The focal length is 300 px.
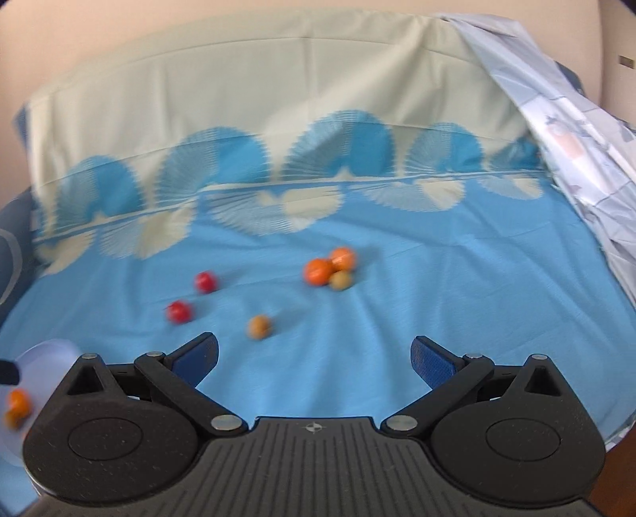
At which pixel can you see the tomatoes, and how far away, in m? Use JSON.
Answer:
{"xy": [179, 311], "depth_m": 0.350}

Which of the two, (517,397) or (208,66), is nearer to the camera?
(517,397)

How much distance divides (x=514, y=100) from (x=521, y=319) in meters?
0.610

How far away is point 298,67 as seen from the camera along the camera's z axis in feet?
1.698

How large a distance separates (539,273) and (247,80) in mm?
642

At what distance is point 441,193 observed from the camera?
22.98 inches

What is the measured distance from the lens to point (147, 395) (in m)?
0.078

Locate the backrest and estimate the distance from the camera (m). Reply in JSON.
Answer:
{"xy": [258, 100], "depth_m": 0.534}

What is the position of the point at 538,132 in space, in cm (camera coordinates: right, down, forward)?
(56.4, -34.0, 53.6)

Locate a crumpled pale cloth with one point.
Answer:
(576, 159)

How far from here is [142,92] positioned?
0.464m

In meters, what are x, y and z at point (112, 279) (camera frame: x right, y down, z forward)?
(-0.343, 0.021, 0.422)

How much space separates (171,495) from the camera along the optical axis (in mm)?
34

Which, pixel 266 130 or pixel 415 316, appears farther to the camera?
pixel 266 130

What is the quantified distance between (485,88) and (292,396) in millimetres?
842

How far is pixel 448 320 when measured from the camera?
0.332 metres

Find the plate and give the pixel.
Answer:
[48, 354]

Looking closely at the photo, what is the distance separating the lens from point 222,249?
1.549 ft

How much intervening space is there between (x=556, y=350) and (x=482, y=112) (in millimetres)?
650

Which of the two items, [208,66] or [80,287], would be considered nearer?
[80,287]

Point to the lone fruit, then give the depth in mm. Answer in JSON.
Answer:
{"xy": [259, 327], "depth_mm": 328}

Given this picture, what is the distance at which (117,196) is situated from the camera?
540mm
